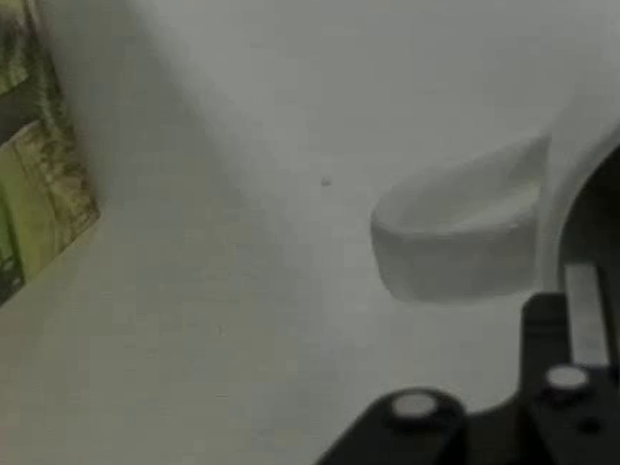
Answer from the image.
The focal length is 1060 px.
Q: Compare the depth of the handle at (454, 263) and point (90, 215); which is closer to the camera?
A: handle at (454, 263)
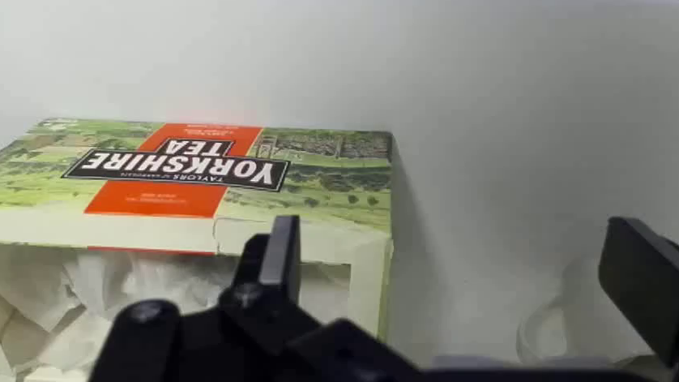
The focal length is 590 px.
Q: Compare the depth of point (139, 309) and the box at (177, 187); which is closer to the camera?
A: point (139, 309)
